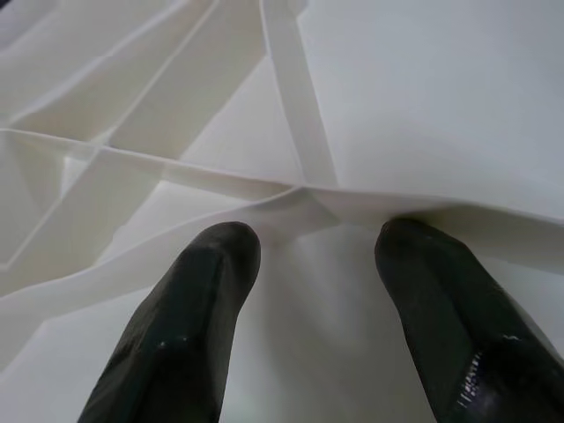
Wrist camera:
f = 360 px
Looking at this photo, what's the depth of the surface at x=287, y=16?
Roughly 14.4 centimeters from the viewpoint.
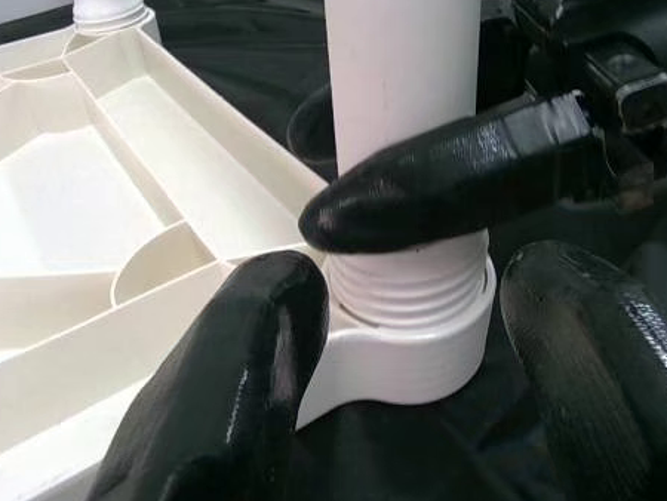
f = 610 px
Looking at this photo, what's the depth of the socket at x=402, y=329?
Roughly 15.2 centimeters from the viewpoint.
